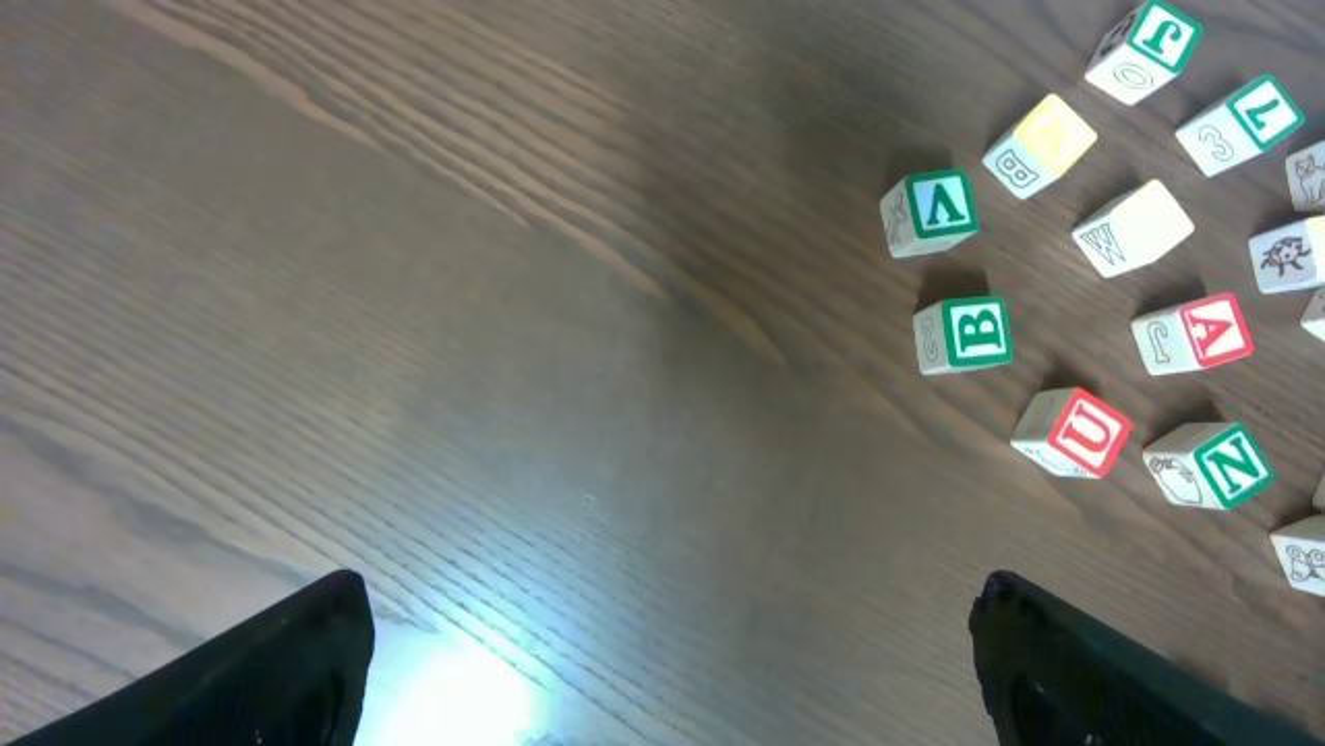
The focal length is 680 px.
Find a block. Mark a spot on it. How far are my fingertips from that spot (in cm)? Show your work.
Where the fingertips would meet: pixel (660, 612), depth ≈ 9.5 cm
Block: pixel (1050, 137), depth ≈ 30.7 cm
Forward = object depth - fingertip depth = 30.7 - 9.5 = 21.2 cm
Right of the fingertips ≈ 17.8 cm
Down from the fingertips ≈ -14.2 cm
Total distance = sqrt(forward^2 + right^2 + down^2) = sqrt(21.2^2 + 17.8^2 + (-14.2)^2) = 31.1 cm
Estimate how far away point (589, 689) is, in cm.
30.0
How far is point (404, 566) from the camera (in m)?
0.301
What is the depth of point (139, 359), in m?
0.304
